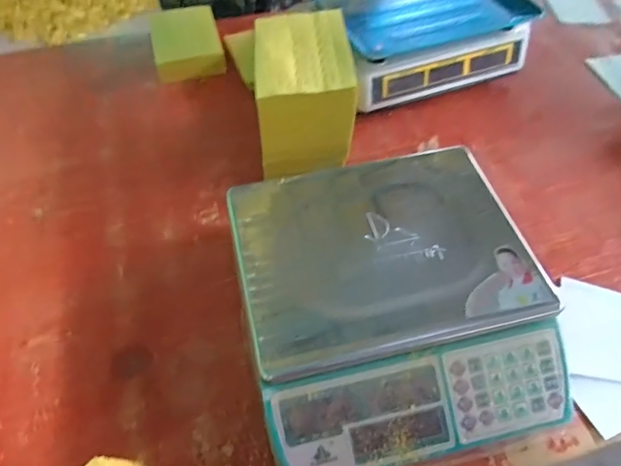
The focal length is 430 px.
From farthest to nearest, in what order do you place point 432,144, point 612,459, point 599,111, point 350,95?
point 612,459 > point 599,111 > point 432,144 > point 350,95

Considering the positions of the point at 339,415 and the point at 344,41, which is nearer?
the point at 339,415

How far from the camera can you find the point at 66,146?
0.691 m

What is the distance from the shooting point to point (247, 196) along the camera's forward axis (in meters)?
0.490

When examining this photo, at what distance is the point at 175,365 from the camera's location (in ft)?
1.583

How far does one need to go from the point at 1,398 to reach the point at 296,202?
15.24 inches

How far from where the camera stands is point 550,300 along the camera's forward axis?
1.373ft

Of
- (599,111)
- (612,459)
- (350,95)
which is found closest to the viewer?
(350,95)

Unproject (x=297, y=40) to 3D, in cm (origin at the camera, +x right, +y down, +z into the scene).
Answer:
(-1.7, -24.4, 56.4)

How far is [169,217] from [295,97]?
240mm

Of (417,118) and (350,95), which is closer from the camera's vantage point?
(350,95)

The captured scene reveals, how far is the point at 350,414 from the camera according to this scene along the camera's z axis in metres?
0.391

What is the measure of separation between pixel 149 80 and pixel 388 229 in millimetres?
544

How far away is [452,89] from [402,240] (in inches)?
15.43

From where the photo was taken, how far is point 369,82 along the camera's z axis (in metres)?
0.669

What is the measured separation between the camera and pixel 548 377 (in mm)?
422

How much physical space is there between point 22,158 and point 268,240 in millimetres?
468

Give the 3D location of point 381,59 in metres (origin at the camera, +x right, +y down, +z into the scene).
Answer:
(0.108, -0.262, 0.673)

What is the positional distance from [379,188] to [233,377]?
271 mm

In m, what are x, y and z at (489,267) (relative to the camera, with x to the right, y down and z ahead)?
(0.180, 0.035, 0.439)

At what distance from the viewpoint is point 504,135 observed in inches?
27.60

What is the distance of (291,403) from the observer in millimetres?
387

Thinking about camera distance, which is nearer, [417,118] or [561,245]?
[561,245]
